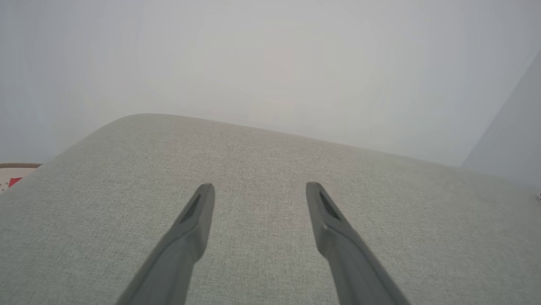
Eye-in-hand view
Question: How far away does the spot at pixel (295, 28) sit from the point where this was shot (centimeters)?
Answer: 59.3 cm.

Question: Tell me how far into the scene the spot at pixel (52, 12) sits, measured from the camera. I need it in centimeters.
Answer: 57.7 cm.

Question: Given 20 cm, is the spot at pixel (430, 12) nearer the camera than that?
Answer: No.

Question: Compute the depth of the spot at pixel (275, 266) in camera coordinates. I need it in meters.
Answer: 0.215 m.

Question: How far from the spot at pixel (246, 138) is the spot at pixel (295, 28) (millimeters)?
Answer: 339 mm.

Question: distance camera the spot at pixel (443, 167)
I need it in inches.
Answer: 19.0 in.

